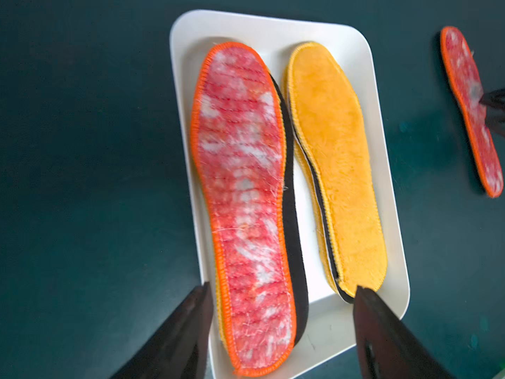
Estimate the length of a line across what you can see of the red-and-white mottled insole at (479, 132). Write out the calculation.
True size ≈ 23.3 cm
Edge pixels: (448, 27), (499, 195)
Apparent size = √((499 - 448)² + (195 - 27)²) = 176 px
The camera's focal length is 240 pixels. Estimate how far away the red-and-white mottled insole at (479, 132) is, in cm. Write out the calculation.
Distance = focal length × true size / apparent size = 240 × 23.3 / 176 = 31.8 cm
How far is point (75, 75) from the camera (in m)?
0.17
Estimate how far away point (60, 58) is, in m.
0.17
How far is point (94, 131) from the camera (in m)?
0.18
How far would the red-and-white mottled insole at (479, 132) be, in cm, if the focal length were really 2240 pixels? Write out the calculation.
Distance = focal length × true size / apparent size = 2240 × 23.3 / 176 = 296.5 cm
